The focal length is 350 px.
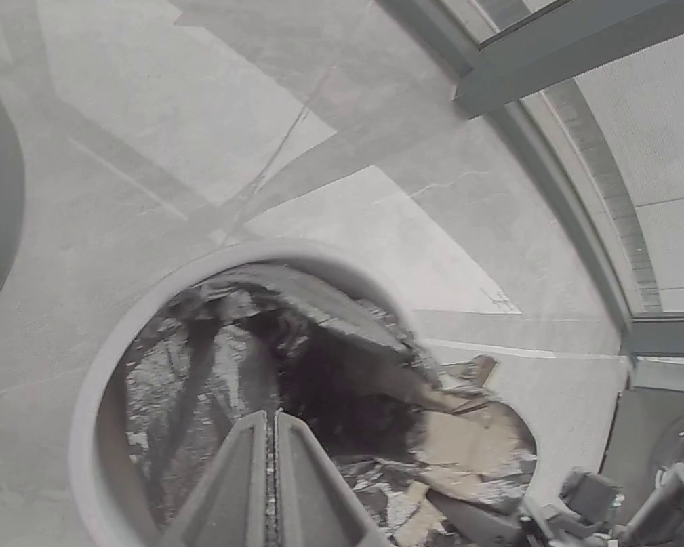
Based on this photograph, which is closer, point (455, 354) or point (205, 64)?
point (205, 64)

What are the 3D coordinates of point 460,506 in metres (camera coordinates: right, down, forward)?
(0.089, 0.163, 0.225)

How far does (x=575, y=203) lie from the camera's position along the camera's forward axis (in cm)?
98.3

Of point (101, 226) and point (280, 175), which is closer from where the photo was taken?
point (101, 226)

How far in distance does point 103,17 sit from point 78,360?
16.64 inches

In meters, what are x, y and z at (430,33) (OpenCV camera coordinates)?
(0.213, -0.503, 0.654)

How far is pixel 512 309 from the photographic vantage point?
796 mm

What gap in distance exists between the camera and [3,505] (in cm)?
23.3

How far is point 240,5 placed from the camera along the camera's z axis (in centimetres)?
41.8

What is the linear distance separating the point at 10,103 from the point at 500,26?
909mm

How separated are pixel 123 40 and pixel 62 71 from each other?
8.9cm

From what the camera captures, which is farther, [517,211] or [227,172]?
[517,211]

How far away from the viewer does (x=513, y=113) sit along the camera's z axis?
779mm

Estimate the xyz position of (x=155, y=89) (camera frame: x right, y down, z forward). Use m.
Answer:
(-0.221, -0.224, 0.348)

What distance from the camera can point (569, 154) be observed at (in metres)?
0.89

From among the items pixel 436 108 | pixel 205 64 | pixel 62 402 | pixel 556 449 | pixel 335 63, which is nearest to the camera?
pixel 62 402

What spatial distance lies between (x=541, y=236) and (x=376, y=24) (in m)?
0.68

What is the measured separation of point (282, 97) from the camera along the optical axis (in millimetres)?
457

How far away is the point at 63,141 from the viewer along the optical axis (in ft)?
0.94

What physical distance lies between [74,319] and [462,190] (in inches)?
27.31

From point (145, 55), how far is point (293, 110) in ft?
0.72

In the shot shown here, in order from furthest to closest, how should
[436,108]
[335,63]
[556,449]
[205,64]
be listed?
[556,449]
[436,108]
[335,63]
[205,64]

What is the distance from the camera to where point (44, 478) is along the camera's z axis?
0.27 meters
